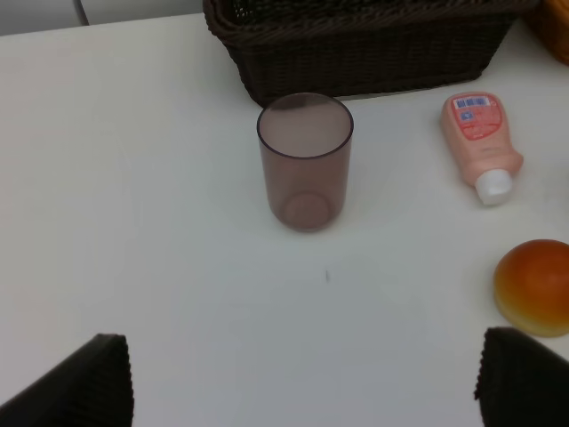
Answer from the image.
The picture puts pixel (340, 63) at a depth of 48.5 cm.
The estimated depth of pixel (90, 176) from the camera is 47.9 cm.
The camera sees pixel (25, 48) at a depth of 59.7 cm.
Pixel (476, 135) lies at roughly 44.9 cm from the camera.
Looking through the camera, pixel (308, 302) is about 39.8 cm away.
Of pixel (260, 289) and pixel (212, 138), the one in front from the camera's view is pixel (260, 289).
